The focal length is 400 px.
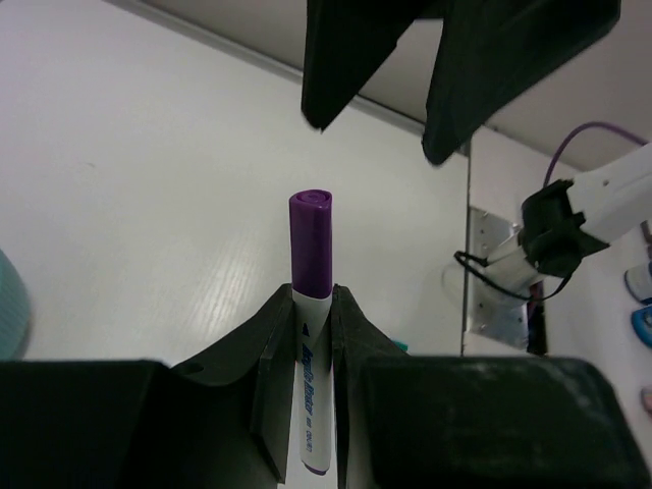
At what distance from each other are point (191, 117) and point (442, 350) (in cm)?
43.8

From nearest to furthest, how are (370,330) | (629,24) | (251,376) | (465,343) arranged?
(251,376)
(370,330)
(465,343)
(629,24)

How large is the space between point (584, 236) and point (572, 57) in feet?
1.095

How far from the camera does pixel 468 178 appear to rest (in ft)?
2.115

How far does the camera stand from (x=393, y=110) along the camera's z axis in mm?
683

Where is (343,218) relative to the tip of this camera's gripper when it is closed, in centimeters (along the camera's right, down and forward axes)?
(2.5, -5.3, 37.7)

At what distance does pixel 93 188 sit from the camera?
436 mm

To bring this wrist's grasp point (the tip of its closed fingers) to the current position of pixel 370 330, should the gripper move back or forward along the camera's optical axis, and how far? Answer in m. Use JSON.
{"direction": "back", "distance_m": 0.052}

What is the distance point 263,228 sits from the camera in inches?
18.92

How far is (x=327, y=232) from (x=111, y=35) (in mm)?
608

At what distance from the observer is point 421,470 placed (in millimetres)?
28

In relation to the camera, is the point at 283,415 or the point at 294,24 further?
the point at 294,24

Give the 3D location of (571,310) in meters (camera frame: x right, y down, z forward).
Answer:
(0.350, 0.095, 0.574)

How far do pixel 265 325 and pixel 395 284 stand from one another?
1.359ft

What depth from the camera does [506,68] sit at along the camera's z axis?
0.129 meters

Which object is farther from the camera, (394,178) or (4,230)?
(394,178)

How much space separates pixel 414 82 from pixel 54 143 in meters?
0.551

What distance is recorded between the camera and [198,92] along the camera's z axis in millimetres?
552

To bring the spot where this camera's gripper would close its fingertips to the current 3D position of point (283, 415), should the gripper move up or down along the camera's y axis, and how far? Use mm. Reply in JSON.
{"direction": "down", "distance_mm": 25}

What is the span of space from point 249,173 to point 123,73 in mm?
218

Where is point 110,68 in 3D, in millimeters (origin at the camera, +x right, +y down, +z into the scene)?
(-290, -233, 523)

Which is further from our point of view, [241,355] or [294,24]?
[294,24]

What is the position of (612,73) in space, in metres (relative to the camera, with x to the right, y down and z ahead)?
(0.431, -0.261, 0.602)

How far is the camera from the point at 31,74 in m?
0.480

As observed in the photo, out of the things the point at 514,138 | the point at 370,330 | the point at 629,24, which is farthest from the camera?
the point at 514,138

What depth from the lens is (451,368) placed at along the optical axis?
33 millimetres

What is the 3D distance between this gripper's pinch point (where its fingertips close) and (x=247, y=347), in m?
0.064
